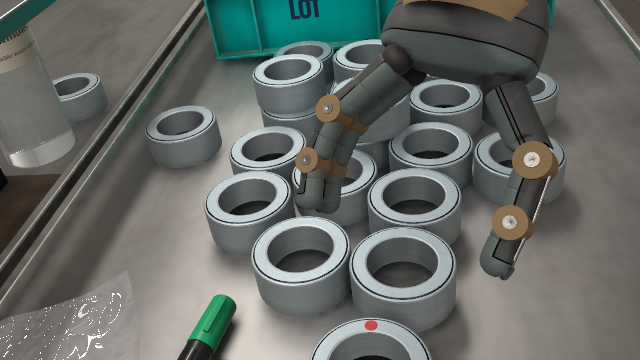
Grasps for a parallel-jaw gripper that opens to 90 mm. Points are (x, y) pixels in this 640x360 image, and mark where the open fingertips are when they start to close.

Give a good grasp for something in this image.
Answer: [[140, 155], [230, 130]]

